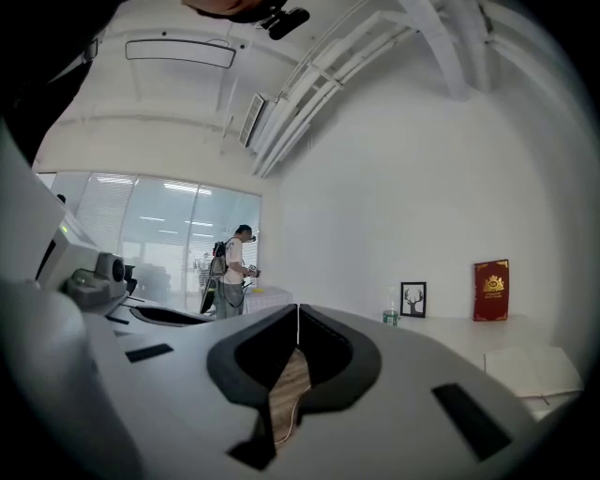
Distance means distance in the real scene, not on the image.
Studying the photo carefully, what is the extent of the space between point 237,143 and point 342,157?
2090mm

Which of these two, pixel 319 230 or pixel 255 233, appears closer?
pixel 319 230

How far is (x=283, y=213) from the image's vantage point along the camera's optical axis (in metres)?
2.211

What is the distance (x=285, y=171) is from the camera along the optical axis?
92.09 inches

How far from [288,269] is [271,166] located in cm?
167.8

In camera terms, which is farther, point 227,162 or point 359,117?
point 227,162

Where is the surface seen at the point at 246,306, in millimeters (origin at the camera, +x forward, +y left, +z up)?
(1441, 627, -779)

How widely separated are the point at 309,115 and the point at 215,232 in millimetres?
2016

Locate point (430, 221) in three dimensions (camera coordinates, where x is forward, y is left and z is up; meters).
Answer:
(0.623, -0.718, 0.085)

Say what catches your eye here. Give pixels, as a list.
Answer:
- notebook [531, 368]

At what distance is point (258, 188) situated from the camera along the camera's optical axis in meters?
2.385

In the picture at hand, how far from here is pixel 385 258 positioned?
0.841 m

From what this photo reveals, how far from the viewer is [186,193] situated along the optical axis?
175.1cm

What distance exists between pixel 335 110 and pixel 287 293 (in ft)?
7.898

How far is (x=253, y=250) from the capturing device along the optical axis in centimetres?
226.7

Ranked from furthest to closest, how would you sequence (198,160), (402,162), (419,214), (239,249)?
(198,160) > (239,249) > (402,162) > (419,214)

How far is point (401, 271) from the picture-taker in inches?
29.19

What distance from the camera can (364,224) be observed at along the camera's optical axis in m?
1.004
